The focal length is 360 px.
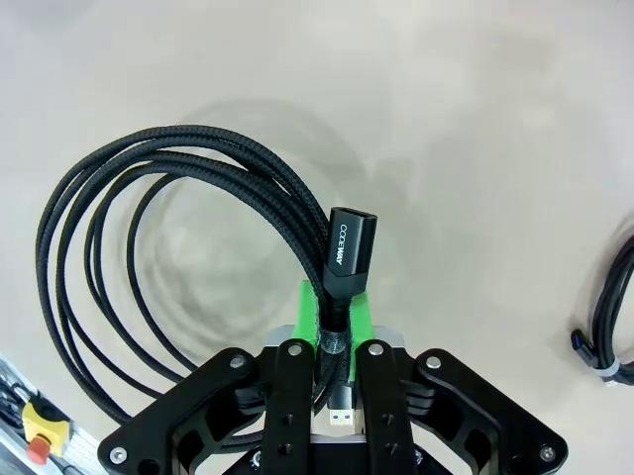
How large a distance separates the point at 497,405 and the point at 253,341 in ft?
0.513

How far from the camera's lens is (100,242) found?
6.72 inches

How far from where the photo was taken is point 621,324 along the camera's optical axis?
0.205m

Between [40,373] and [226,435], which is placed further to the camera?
[40,373]

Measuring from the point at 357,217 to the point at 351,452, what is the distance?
0.079 meters

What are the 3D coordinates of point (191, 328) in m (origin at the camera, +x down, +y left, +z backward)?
(0.052, 0.079, -0.210)

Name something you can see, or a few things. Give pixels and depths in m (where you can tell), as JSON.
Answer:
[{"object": "held cable", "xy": [148, 167]}, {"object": "black plug", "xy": [348, 246], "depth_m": 0.131}, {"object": "usb connector", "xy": [340, 418]}]

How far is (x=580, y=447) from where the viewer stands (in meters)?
0.246

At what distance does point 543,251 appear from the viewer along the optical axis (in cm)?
19.0

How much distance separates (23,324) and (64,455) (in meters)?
0.503

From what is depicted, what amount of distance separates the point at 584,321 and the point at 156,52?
328mm

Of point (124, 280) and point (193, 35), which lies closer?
point (193, 35)

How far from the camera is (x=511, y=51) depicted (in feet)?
0.520

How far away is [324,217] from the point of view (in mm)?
144

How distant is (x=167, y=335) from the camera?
212mm

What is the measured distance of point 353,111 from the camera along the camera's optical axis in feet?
0.566

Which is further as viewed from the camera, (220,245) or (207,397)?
(220,245)

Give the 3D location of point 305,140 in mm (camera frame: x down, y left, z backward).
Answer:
(-54, 7, -177)
